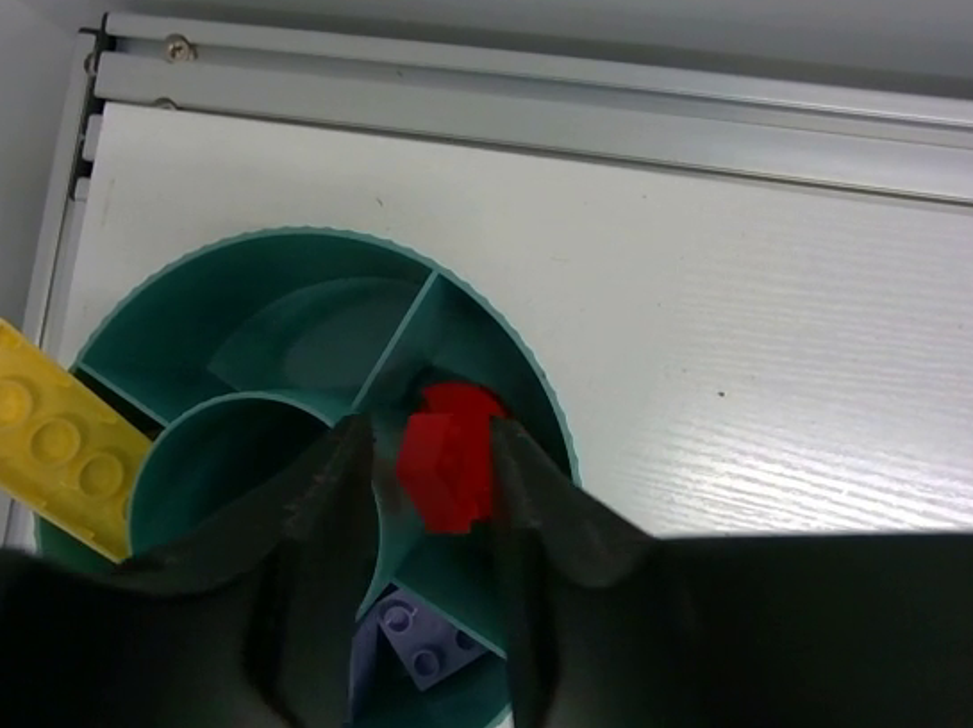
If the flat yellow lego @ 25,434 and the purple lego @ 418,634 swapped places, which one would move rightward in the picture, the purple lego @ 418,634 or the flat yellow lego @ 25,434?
the flat yellow lego
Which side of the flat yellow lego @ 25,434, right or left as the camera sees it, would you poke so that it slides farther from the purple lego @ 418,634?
right
